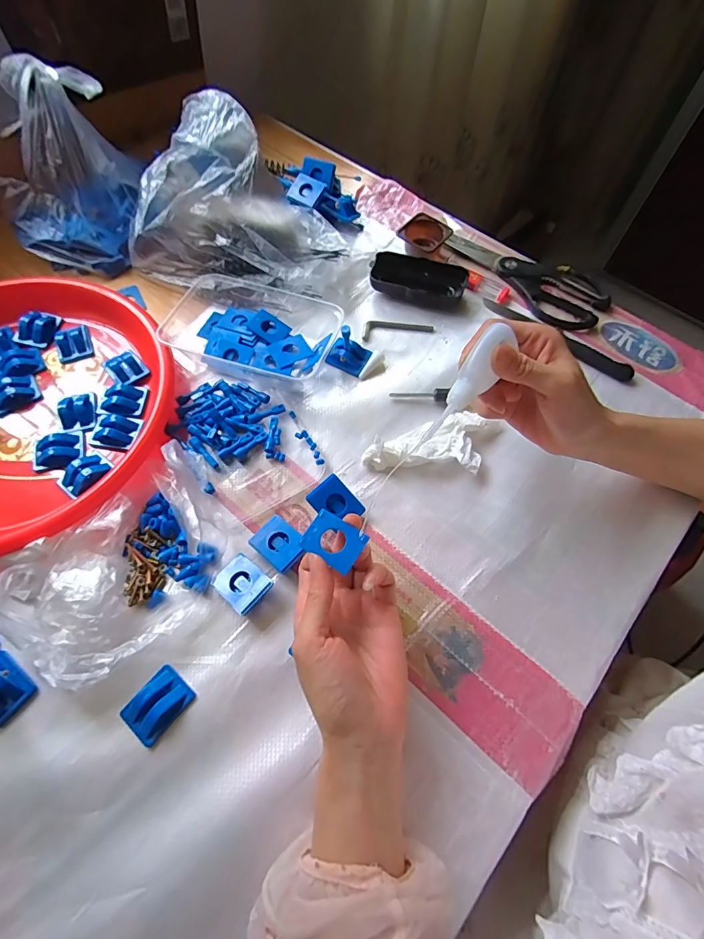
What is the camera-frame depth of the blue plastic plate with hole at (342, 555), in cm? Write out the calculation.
Edges: (309, 526), (359, 557)
Real size parallel to the image plane ~ 4.1 cm
Size in pixels = sqrt((359 - 309)**2 + (557 - 526)**2) = 59 px
Focal length ~ 430 px
Distance = focal length * real size / size in pixels = 430 * 4.1 / 59 = 29.9 cm
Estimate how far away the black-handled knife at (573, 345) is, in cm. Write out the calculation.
Edges: (483, 303), (633, 378)
Real size parallel to the image plane ~ 18.6 cm
Size in pixels = sqrt((633 - 483)**2 + (378 - 303)**2) = 168 px
Distance = focal length * real size / size in pixels = 430 * 18.6 / 168 = 47.6 cm
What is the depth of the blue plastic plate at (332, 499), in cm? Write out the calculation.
Edges: (327, 477), (361, 516)
Real size parallel to the image plane ~ 4.6 cm
Size in pixels = sqrt((361 - 327)**2 + (516 - 477)**2) = 52 px
Distance = focal length * real size / size in pixels = 430 * 4.6 / 52 = 38.0 cm
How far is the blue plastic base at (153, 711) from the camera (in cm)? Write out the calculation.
Edges: (182, 678), (132, 732)
Real size parallel to the image plane ~ 5.3 cm
Size in pixels = sqrt((182 - 132)**2 + (732 - 678)**2) = 74 px
Distance = focal length * real size / size in pixels = 430 * 5.3 / 74 = 30.8 cm
